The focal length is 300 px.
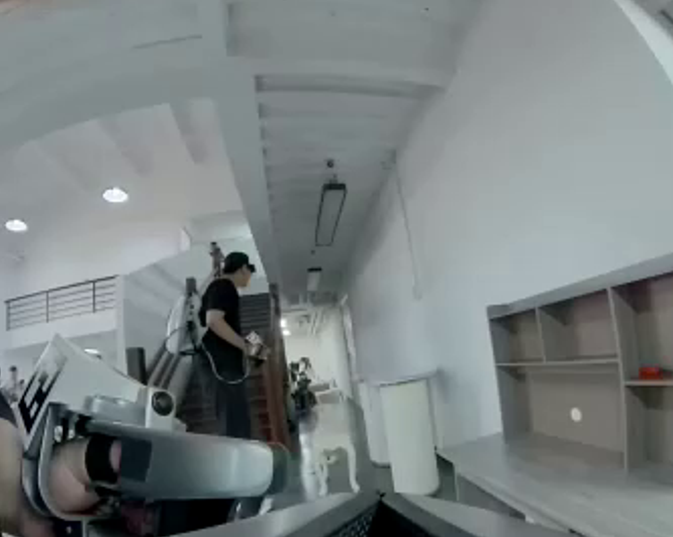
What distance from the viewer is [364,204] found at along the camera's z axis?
336.2 centimetres

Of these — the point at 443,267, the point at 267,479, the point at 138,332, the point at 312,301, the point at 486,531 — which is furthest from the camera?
the point at 312,301

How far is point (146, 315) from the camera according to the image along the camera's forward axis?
3100 mm

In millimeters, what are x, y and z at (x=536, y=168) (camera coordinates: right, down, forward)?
(773, -436, 1076)

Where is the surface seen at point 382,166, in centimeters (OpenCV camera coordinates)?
(40.6, -94.2, 280.0)

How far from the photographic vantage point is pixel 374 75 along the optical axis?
1.670 meters

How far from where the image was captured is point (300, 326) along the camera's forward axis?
4.436 metres

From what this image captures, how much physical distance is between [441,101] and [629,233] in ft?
4.834

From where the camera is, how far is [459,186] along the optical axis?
166.1 centimetres

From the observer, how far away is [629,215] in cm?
68.4

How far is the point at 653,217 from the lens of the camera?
0.603 metres

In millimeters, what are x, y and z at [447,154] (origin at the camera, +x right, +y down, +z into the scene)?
(647, -712, 1780)

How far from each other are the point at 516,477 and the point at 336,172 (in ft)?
8.798

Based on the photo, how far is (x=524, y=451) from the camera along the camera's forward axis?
2.759 feet

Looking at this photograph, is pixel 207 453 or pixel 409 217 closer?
pixel 207 453

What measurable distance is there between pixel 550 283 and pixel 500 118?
80.7 centimetres

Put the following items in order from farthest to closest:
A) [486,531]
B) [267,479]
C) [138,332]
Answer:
[138,332] > [267,479] > [486,531]

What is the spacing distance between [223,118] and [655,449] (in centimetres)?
253.5

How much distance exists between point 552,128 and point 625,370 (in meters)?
0.903

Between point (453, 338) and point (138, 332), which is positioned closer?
point (453, 338)

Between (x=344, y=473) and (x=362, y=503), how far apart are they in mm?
2265

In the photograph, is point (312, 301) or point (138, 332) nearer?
point (138, 332)

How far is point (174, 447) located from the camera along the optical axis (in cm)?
10.7
